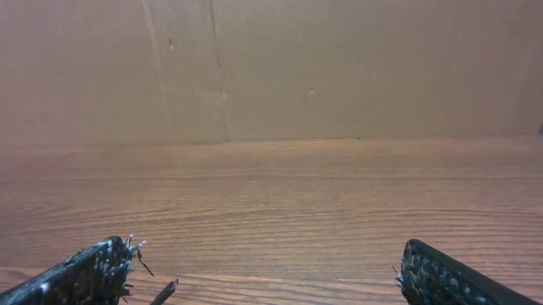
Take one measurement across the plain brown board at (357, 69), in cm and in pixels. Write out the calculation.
Physical size ~ 57.9 cm
Endpoints: (224, 69), (517, 69)
Size in pixels = 517 - 224 = 293 px
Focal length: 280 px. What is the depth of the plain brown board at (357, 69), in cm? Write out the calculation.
Depth = focal length * physical size / size in pixels = 280 * 57.9 / 293 = 55.3 cm
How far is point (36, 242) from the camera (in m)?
0.381
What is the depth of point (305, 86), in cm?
58.4
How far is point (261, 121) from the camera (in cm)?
62.7
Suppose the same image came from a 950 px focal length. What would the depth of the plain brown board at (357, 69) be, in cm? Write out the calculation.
Depth = focal length * physical size / size in pixels = 950 * 57.9 / 293 = 187.7 cm
